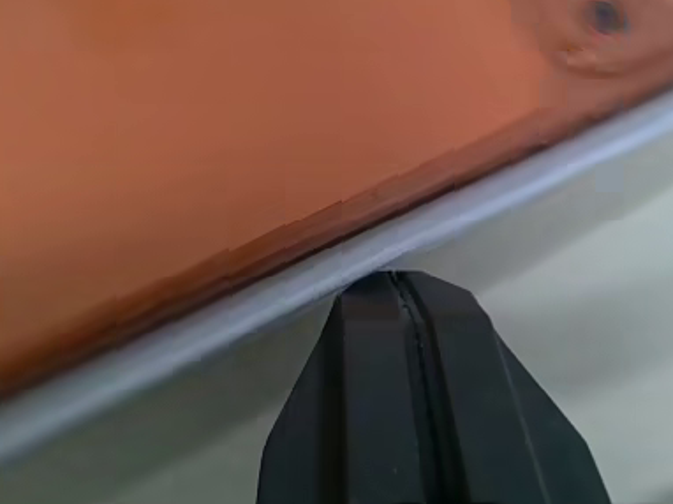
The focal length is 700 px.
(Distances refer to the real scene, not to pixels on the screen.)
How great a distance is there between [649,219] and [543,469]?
7.5 cm

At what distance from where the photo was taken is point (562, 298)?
0.113 m

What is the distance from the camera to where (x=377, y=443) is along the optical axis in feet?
0.203

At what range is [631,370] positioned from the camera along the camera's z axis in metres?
0.116

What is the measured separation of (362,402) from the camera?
0.066 m

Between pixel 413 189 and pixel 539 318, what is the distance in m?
0.034

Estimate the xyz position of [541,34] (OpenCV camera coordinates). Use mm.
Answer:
(32, -34, 107)

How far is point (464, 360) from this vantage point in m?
0.071

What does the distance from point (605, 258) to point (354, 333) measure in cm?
6.3

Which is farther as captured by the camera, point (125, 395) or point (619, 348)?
point (619, 348)

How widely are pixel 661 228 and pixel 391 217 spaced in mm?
61

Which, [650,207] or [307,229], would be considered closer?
[307,229]

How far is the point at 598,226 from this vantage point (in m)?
0.118

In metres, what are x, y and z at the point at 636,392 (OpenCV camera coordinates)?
(0.050, 0.023, 0.115)

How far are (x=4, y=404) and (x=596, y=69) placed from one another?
0.310 ft

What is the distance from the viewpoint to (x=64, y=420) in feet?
0.251

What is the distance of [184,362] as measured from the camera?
0.262ft

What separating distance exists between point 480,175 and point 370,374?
0.040 m

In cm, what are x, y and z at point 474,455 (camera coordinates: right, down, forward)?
(1.2, 1.8, 6.1)

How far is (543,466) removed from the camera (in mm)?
63

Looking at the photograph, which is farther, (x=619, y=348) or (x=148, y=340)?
(x=619, y=348)
